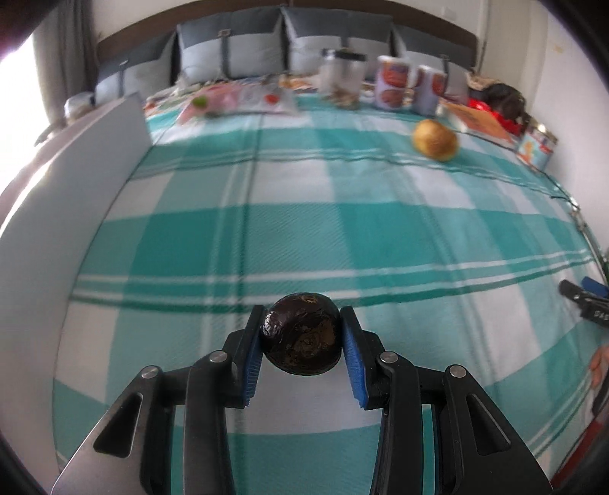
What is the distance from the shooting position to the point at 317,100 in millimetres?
406

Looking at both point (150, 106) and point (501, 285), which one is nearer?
point (501, 285)

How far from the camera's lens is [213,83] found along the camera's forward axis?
86.1 cm

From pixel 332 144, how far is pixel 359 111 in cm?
17.4

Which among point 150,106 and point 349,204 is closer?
point 349,204

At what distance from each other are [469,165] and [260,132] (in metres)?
0.32

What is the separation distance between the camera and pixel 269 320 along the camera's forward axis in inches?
3.95

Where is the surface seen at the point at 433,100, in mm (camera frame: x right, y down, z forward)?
(284, -326, 370)

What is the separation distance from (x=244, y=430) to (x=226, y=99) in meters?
0.43

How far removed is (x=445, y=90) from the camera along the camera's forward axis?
3.040 ft

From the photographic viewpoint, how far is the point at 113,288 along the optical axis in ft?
0.49

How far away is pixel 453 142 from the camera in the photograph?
0.25 metres

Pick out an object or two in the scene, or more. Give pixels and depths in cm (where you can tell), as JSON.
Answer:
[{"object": "cans", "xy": [392, 87], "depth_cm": 34.8}, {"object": "jar", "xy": [343, 82], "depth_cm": 35.6}, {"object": "teal checked bedspread", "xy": [343, 236], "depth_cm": 18.5}, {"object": "pale flat panel", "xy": [76, 183]}]

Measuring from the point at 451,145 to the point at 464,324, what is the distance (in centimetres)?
24.1

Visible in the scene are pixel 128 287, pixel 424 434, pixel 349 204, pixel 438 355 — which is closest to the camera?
pixel 424 434

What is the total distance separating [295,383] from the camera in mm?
119

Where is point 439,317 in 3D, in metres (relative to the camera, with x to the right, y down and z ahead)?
(0.097, 0.046, 0.141)

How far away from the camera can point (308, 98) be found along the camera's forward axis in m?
0.42
